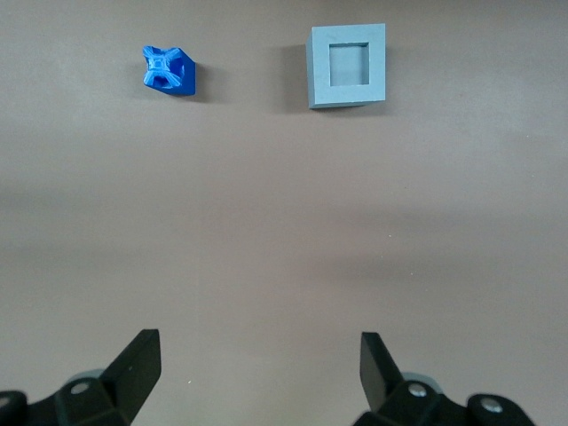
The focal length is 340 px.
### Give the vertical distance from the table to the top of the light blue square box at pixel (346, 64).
It reaches 79 millimetres.

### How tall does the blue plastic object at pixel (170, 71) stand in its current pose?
It stands 87 millimetres high.

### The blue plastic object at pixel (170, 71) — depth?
Somewhere near 414 millimetres.

